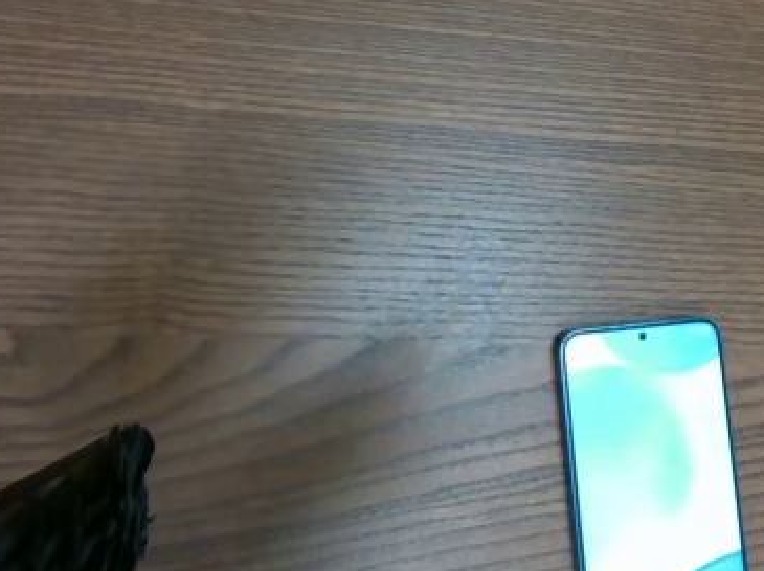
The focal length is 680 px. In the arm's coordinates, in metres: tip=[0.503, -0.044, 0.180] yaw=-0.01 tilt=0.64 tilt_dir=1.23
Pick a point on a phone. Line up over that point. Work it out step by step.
Phone: at (649, 446)
Where the gripper would land: (365, 384)
Error right in the image ≈ 0.119 m
Error up in the image ≈ -0.026 m
Image right, in the arm's axes = (cos(yaw), sin(yaw)) = (cos(-0.01), sin(-0.01)) = (1.000, -0.010)
Image up, in the arm's axes = (-sin(yaw), cos(yaw)) = (0.010, 1.000)
Move = error right · image right + error up · image up = 0.119 · (1.000, -0.010) + (-0.026) · (0.010, 1.000) = (0.119, -0.027) m
Goal = tip + move = (0.503, -0.044) + (0.119, -0.027) = (0.622, -0.071) m
Distance to move = √(0.119² + (-0.027)²) = 0.122 m
Lined up already (within 0.02 m)? 0.122 ≥ 0.02, so no
